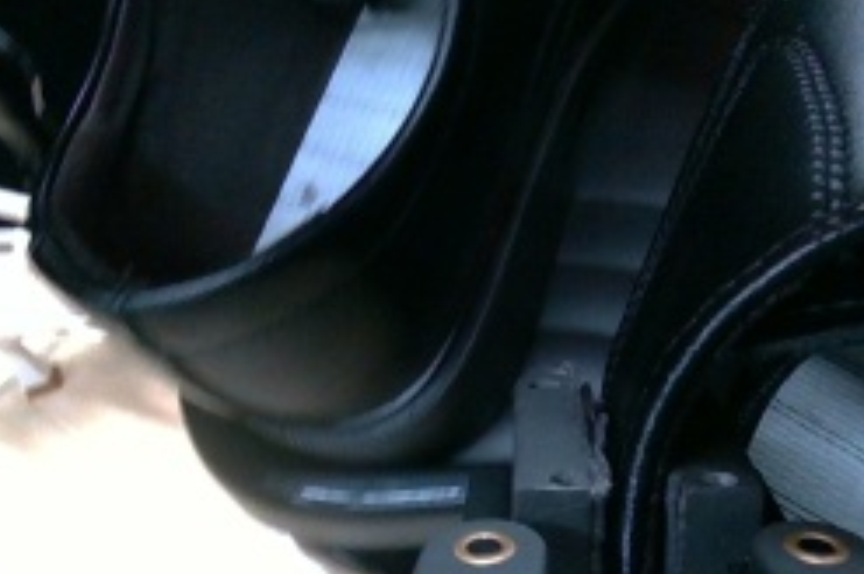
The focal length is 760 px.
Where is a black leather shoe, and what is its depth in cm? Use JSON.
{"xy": [337, 323], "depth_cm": 14.1}
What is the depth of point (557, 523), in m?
0.080
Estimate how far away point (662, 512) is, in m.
0.084
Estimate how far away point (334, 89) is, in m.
0.201
